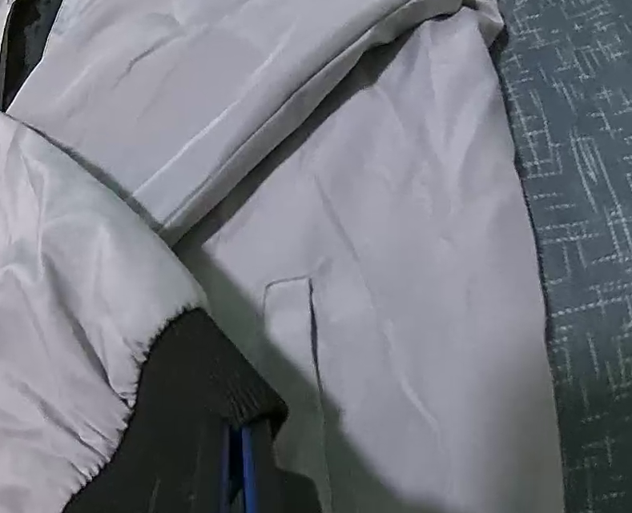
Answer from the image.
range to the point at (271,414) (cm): 12.0
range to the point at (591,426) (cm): 13.0
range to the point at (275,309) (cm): 16.2
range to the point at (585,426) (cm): 13.0
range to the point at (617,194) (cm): 15.4
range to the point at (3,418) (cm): 15.1
